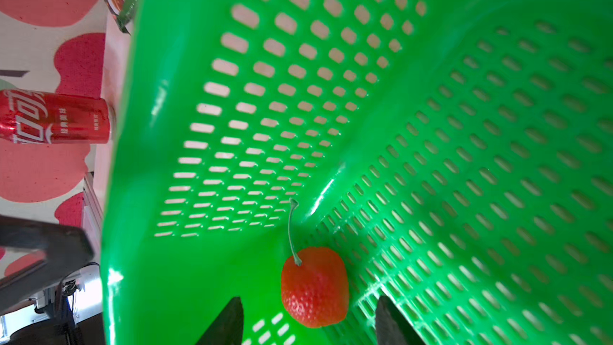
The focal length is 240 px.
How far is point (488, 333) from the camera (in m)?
0.105
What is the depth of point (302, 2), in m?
0.076
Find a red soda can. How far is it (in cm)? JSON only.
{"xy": [51, 115], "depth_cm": 31.3}
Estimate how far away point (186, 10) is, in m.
0.063
